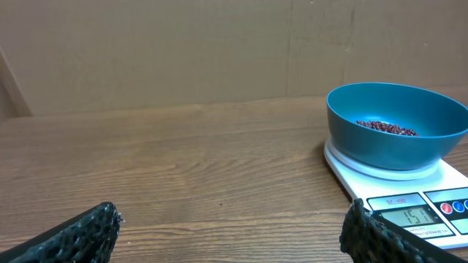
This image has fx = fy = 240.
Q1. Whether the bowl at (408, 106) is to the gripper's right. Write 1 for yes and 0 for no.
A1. 1

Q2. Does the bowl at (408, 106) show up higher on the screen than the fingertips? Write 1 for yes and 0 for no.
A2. 1.

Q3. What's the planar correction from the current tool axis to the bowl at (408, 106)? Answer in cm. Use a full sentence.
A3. The in-plane displacement from the gripper axis to the bowl at (408, 106) amounts to 26.9 cm right and 5.2 cm down.

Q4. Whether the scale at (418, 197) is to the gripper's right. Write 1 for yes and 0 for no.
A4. 1

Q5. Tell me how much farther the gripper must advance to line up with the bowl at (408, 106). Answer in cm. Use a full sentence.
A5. In the pointing direction, the distance still to close between the jaws and the bowl at (408, 106) is 27.5 cm.

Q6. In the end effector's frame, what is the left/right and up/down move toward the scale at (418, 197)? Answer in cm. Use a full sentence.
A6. The in-plane displacement from the gripper axis to the scale at (418, 197) amounts to 22.0 cm right and 12.2 cm down.

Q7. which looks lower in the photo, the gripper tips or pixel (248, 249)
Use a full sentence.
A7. In the photo, pixel (248, 249) appears lower than the gripper tips.

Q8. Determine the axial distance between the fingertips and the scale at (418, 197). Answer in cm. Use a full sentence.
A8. The approach depth from the fingertips to the scale at (418, 197) is about 14.8 cm.

